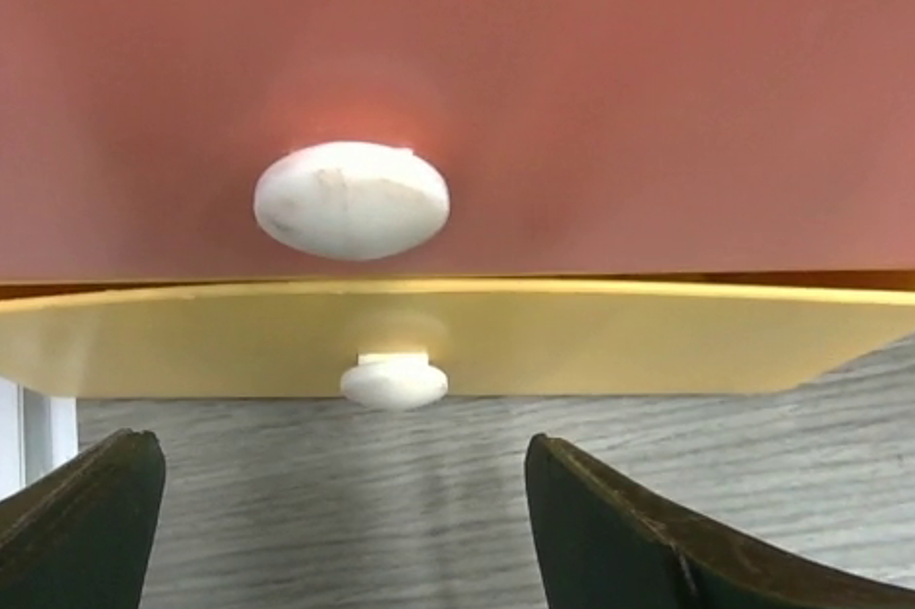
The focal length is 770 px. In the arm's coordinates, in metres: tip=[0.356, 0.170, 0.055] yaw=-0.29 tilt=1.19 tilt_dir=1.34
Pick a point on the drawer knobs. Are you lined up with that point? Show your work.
Drawer knobs: at (353, 201)
Where the gripper would land if lowered vertically: (367, 487)
Gap right in the picture ≈ 0.012 m
Gap up in the picture ≈ 0.014 m
Picture right, in the arm's axes = (cos(yaw), sin(yaw)) = (cos(-0.29), sin(-0.29)) = (0.958, -0.286)
Picture up, in the arm's axes = (-sin(yaw), cos(yaw)) = (0.286, 0.958)
Move = gap right · picture right + gap up · picture up = 0.012 · (0.958, -0.286) + 0.014 · (0.286, 0.958) = (0.015, 0.010) m
New position = tip + move = (0.356, 0.170) + (0.015, 0.010) = (0.371, 0.180) m
Distance to move = √(0.015² + 0.010²) = 0.018 m
Lined up (within 0.02 m)? 0.018 < 0.02, so yes
